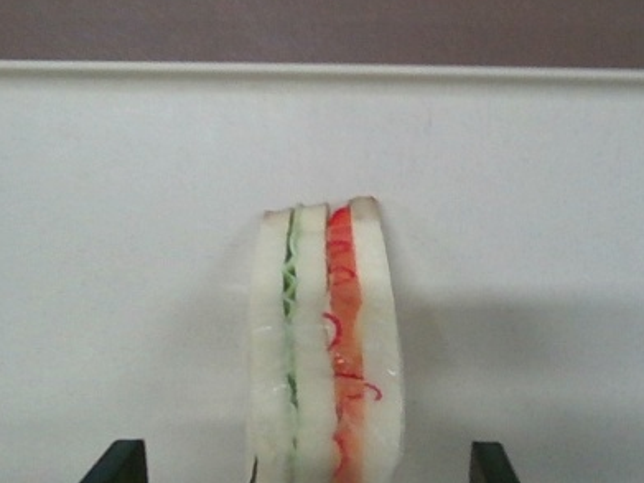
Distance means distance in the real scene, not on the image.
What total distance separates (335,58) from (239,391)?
0.141 m

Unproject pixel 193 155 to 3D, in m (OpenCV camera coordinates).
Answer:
(-0.051, -0.034, 0.260)

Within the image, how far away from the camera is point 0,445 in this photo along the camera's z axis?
27.2cm

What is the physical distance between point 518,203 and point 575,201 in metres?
0.024

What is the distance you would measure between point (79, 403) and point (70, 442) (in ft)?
0.058

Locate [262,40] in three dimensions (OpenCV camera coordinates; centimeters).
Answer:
(-2.3, -8.0, 25.8)

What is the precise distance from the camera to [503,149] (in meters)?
0.256

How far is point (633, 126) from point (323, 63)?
12.8 centimetres

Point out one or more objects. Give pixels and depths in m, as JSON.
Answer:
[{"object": "tray", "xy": [28, 229], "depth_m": 0.265}, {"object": "sandwich", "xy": [323, 394], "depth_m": 0.199}]

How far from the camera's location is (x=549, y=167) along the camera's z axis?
25.5cm

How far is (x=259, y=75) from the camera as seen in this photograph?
0.257 metres

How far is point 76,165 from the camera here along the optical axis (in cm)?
26.2

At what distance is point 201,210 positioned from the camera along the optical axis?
10.30 inches

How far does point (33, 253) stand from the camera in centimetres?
26.5

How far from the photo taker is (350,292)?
21.8 centimetres
